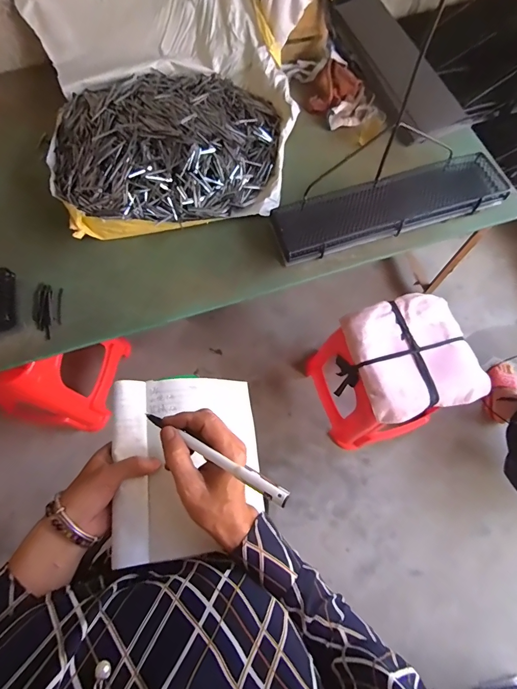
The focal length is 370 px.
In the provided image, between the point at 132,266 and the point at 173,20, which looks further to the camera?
the point at 173,20

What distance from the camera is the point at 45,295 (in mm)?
958

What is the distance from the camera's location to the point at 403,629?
1209mm

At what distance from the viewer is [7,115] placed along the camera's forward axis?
1194mm

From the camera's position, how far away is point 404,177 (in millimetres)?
1015

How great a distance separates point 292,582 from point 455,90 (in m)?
1.682

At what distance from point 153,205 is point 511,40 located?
54.44 inches

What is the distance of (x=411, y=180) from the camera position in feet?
3.413

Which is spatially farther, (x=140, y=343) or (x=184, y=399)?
(x=140, y=343)

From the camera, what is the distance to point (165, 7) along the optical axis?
1.147m

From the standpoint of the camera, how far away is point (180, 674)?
0.243m

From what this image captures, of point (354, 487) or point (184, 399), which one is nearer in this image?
point (184, 399)

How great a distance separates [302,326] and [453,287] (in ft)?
2.192

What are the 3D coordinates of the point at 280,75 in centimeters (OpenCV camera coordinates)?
(6.8, -81.9, 112.9)

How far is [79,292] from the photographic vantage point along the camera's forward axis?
978 millimetres

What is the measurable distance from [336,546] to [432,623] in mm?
424

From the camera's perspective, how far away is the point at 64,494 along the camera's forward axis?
0.379m

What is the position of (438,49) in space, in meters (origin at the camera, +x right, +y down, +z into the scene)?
(0.771, -1.262, 1.586)

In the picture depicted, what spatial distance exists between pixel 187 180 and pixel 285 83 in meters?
0.473

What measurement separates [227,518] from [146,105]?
108.3 cm

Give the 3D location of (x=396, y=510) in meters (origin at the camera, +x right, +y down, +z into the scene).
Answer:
(0.491, 0.589, 1.315)

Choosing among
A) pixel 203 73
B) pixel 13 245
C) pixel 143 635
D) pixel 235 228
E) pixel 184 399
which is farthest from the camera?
pixel 13 245

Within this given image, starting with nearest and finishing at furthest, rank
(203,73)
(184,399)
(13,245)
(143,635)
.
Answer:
(143,635), (184,399), (203,73), (13,245)
